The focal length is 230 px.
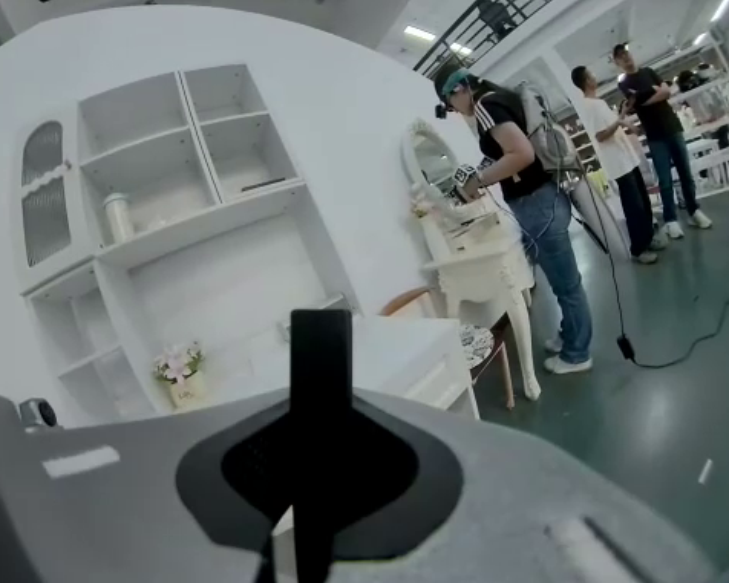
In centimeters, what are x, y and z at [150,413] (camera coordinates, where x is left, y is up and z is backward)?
(72.1, -45.0, -56.0)

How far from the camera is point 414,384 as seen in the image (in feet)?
1.43

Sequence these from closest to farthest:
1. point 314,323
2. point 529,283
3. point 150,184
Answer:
point 314,323
point 150,184
point 529,283

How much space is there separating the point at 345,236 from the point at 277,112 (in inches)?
28.35

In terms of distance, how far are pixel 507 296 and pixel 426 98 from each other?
5.419 feet

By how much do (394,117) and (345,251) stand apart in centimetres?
102.5

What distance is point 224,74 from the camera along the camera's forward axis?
59.4cm

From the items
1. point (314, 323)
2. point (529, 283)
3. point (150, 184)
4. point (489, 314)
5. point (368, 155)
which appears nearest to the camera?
point (314, 323)

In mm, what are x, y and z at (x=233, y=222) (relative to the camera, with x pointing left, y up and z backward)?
(468, 247, -730)

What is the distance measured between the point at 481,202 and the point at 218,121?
1.61 m

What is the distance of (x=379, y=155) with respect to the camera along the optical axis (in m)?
1.18

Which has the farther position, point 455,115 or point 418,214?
point 455,115

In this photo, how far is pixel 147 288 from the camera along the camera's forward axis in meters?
0.63

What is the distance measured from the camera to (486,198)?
151.6cm

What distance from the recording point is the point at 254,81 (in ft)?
2.04

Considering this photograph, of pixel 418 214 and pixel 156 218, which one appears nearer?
pixel 156 218

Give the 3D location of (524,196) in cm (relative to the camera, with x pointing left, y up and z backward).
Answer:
(-70.2, 39.2, -87.4)

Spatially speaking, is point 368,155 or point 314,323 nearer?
point 314,323

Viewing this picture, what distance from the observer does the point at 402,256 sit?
119.1 cm

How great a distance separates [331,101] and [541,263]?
1.35m

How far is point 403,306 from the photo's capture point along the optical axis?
1.14m

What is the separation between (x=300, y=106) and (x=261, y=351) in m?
1.21

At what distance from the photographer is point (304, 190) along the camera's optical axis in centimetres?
74.3
